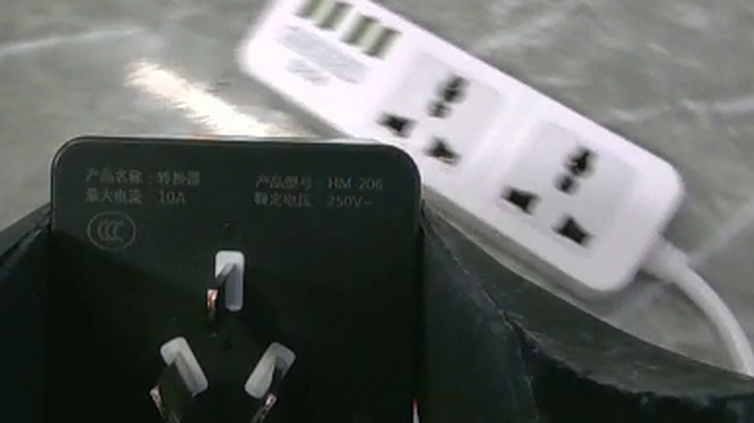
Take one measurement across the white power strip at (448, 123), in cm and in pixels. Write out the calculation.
True size ≈ 16.0 cm
Edges: (264, 14), (656, 247)
Size in the image = √((656 − 264)² + (247 − 14)²) = 456 px
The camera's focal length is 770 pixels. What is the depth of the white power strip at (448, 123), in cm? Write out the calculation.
Distance from the camera = focal length × true size / size in the image = 770 × 16.0 / 456 = 27.0 cm
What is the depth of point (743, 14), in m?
0.284
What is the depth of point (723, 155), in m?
0.272
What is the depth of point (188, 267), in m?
0.121
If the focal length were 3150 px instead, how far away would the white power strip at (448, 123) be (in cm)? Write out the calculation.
Distance from the camera = focal length × true size / size in the image = 3150 × 16.0 / 456 = 110.5 cm
